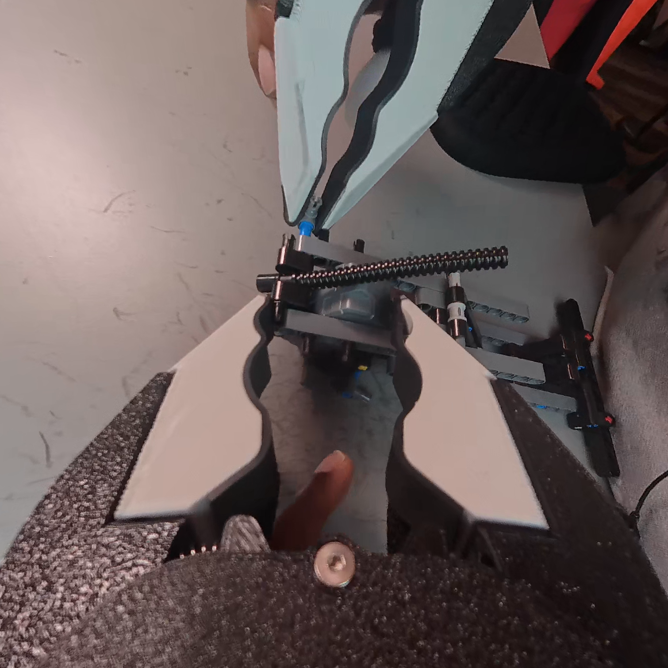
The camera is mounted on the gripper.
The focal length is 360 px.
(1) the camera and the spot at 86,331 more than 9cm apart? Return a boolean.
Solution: true
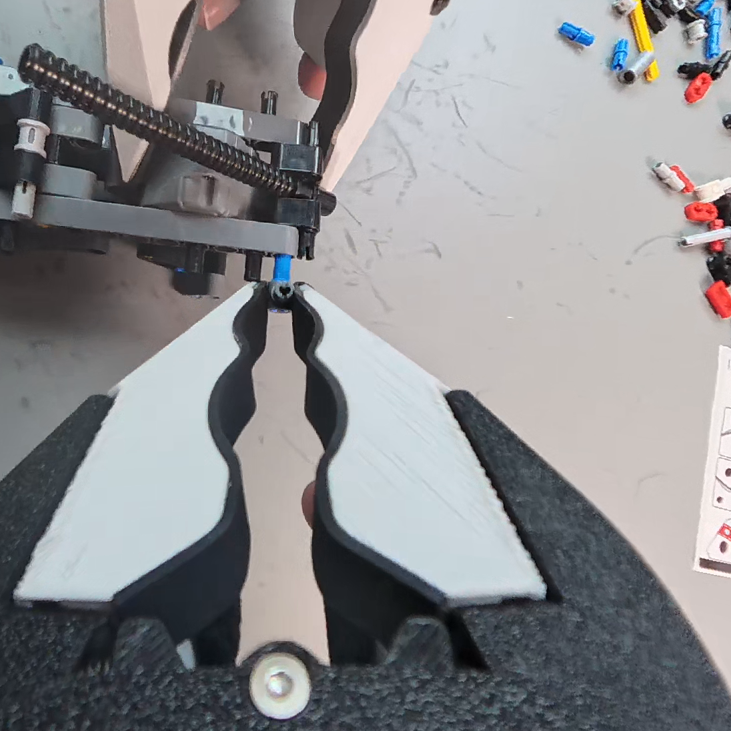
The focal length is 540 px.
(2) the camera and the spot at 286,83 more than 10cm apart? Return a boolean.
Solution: true
